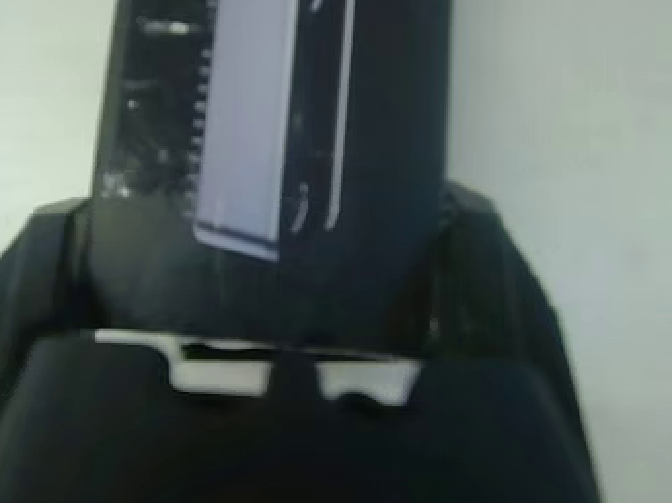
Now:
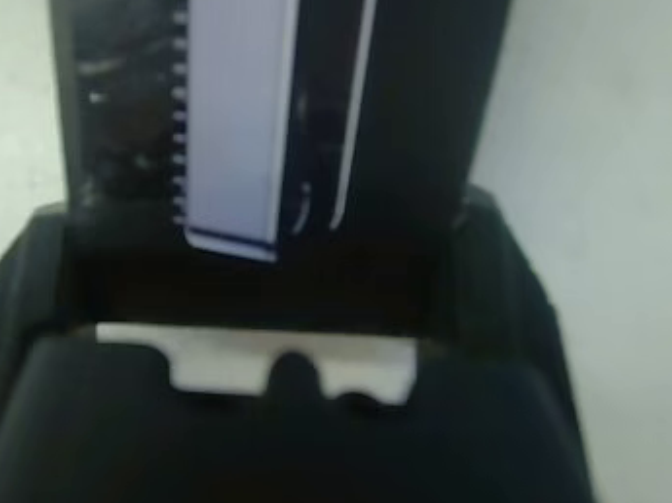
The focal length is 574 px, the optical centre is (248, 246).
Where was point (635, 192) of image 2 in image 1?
[652, 352]
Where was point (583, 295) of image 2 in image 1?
[609, 447]
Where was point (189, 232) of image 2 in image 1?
moved
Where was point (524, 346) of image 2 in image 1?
on the gripper
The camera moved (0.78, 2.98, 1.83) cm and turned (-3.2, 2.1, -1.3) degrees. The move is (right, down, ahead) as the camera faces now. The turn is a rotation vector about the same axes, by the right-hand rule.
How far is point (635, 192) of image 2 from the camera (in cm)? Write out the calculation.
Match in image 1: (652, 352)
Lens distortion: small
With the camera's turn undone = (652, 352) rotated by (3.2, -2.1, 1.3) degrees = (616, 326)
Disparity in y = 326 - 192 = 134 px
Pixels from centre = 326 - 246 = 80 px
Depth = (focal length * move down - pixels from centre * move ahead) / disparity = (574 * 2.98 - 80 * 1.83) / 134 = (1710.52 - 146.4) / 134 = 1564.12 / 134 = 11.7 cm
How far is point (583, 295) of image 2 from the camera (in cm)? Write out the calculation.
Match in image 1: (609, 447)
Lens distortion: small
With the camera's turn undone = (609, 447) rotated by (3.2, -2.1, 1.3) degrees = (570, 415)
Disparity in y = 415 - 295 = 120 px
Pixels from centre = 415 - 246 = 169 px
Depth = (focal length * move down - pixels from centre * move ahead) / disparity = (574 * 2.98 - 169 * 1.83) / 120 = (1710.52 - 309.27) / 120 = 1401.25 / 120 = 11.7 cm
